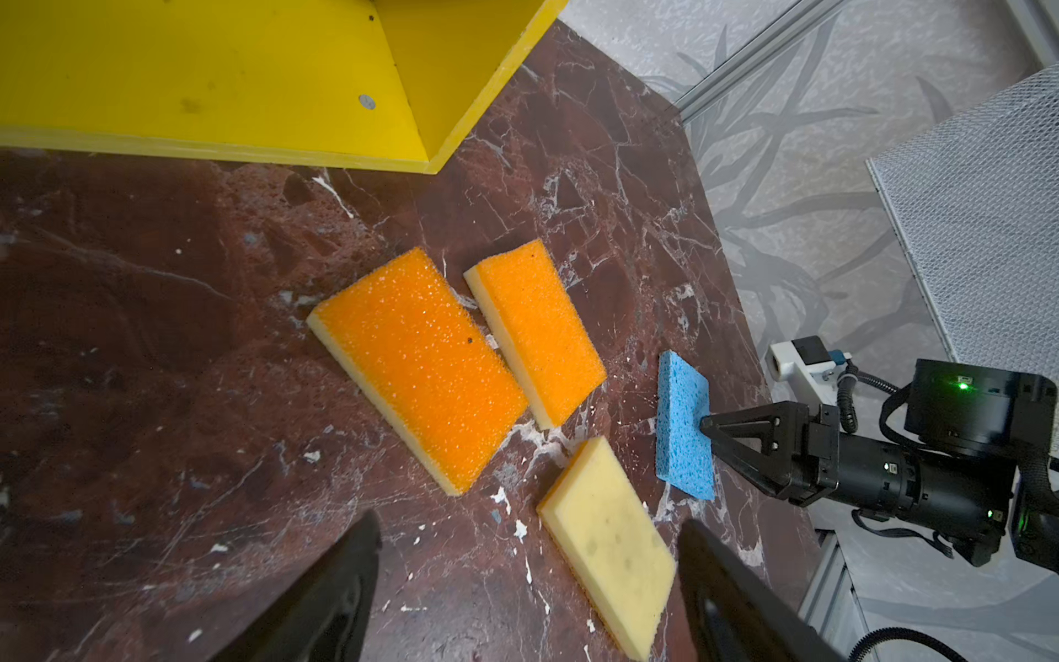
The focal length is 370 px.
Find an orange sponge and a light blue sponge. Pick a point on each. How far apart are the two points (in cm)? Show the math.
Orange sponge: pixel (395, 327), depth ≈ 19.3 cm
Light blue sponge: pixel (682, 463), depth ≈ 34.2 cm
Difference across the image ≈ 24.1 cm
Depth difference = 34.2 − 19.3 = 14.9 cm
Total distance = √(difference across the image² + depth difference²) = √(24.1² + 14.9²) = 28.3 cm
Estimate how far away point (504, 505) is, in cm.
22.9
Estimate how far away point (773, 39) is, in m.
0.596
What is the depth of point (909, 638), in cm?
40.7
